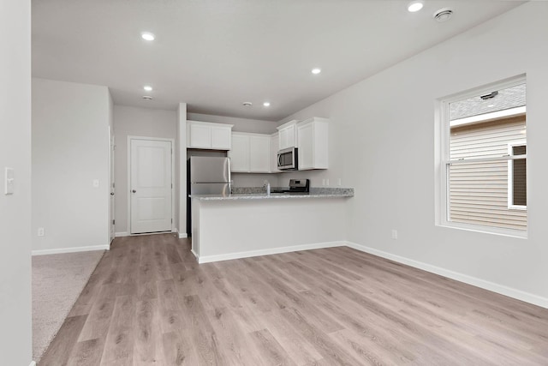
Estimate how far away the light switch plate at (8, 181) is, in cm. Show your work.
Opposite edges: (9, 167), (9, 195)
Real span ≈ 12.5 cm
Span in pixels = 195 − 167 = 28 px
Focal length ≈ 280 px
Depth = focal length × real span / span in pixels = 280 × 12.5 / 28 = 125.0 cm
